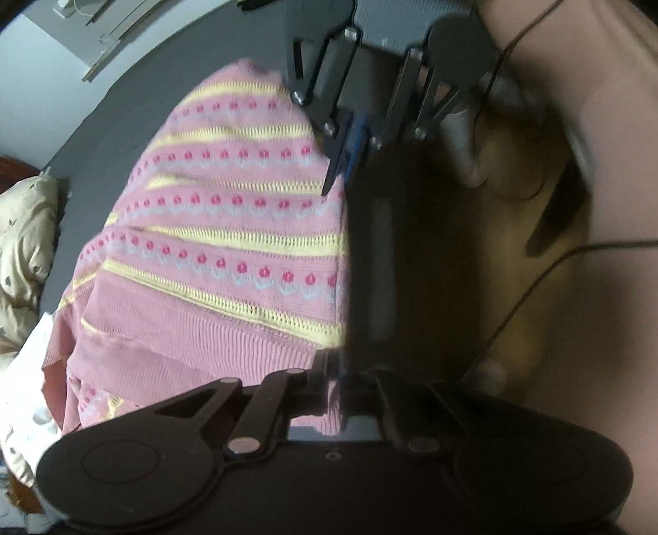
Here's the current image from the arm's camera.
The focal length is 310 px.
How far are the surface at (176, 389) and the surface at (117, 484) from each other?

19.4 centimeters

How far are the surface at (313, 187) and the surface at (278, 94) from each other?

10.4 centimeters

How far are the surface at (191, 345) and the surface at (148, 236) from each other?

9.5 centimeters

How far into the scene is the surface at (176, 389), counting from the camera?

20.6 centimeters

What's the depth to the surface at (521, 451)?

4.9 centimeters

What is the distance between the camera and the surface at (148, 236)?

21.2 centimeters

